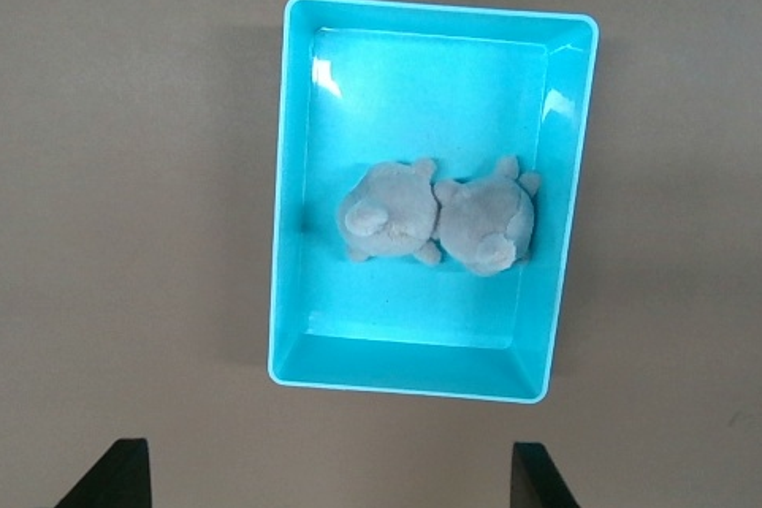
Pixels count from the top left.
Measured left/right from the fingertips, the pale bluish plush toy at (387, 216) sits 1 inch to the right.
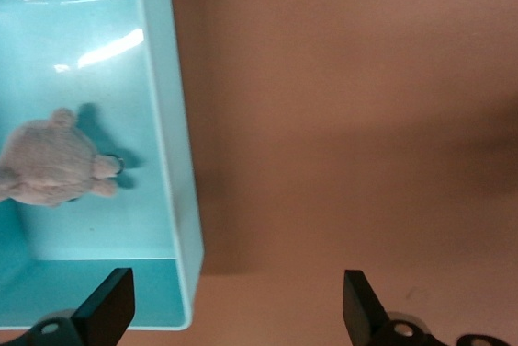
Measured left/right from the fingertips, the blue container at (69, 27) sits 7 inches to the left.
